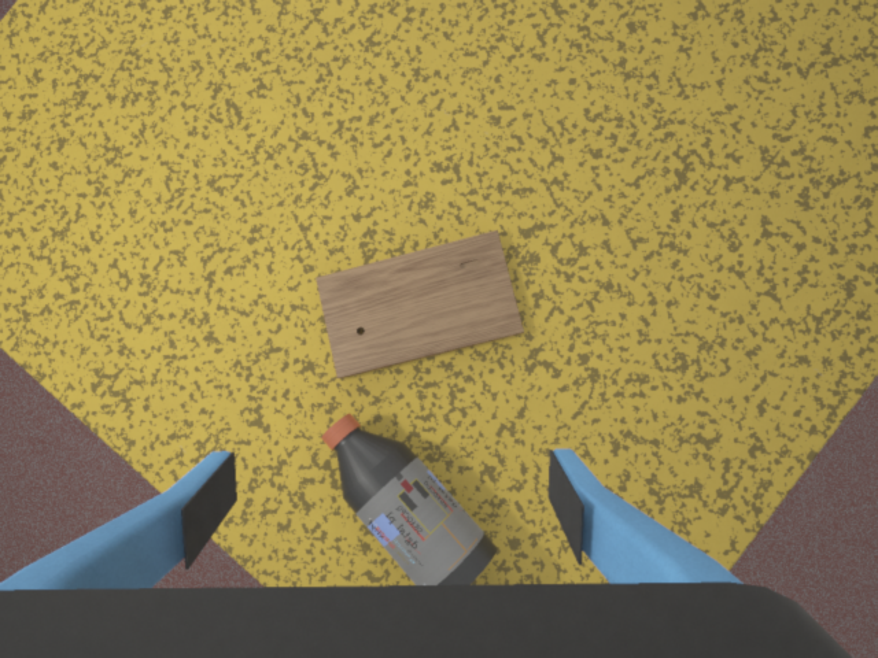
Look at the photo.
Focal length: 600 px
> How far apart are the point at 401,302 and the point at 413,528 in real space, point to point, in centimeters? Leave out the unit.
18.2
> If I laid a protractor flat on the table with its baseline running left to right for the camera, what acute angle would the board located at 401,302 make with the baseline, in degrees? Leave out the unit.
13
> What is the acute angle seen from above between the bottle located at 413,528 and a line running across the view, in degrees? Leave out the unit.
47
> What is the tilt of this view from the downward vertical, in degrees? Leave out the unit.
9
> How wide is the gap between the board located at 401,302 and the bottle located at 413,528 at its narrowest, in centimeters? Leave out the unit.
3.5
